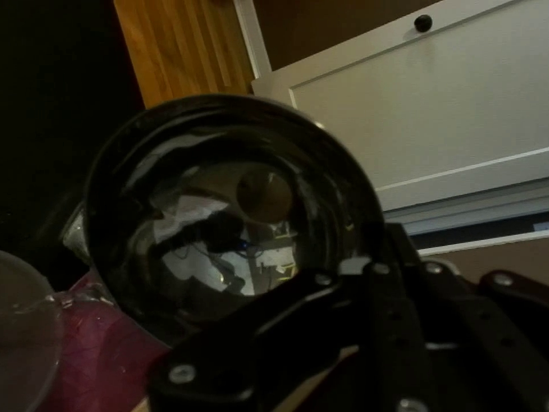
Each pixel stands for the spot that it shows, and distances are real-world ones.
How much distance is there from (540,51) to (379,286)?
2.088 metres

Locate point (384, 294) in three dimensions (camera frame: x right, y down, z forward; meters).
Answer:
(0.028, 0.023, 0.105)

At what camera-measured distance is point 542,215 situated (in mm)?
1964

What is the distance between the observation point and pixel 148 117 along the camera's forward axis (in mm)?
172

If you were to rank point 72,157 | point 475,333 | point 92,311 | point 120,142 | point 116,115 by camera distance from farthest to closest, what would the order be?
point 116,115 → point 72,157 → point 92,311 → point 120,142 → point 475,333

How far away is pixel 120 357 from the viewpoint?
321 mm

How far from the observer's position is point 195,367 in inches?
3.44

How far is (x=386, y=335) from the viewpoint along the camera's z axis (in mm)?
88

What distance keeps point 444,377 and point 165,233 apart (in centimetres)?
14.8

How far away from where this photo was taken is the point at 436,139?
1.854 meters

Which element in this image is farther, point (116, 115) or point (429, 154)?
point (429, 154)

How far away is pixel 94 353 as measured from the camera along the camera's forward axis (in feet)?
1.012

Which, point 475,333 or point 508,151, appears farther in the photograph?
point 508,151

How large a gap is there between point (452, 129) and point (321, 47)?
2.885ft

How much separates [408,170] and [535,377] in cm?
194.2

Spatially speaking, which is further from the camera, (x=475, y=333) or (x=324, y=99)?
(x=324, y=99)

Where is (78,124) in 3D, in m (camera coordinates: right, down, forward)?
(-0.218, -0.091, 0.486)

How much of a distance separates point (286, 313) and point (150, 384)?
0.116ft

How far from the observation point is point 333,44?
2.258 meters

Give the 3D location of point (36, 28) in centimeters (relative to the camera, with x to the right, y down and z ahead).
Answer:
(-25.2, -18.8, 46.6)

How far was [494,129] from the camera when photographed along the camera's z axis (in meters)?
1.833

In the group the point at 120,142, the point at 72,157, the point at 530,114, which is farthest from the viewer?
the point at 530,114

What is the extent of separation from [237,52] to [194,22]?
33.5 cm
